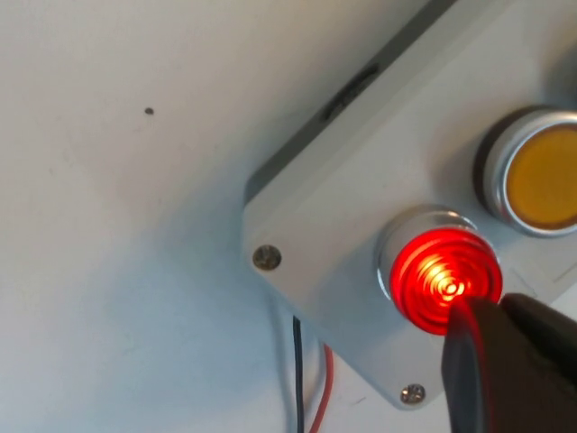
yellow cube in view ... false
line length the glowing red button switch at 437,275 to the spot at pixel 490,373 ... 51 mm
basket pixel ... not found
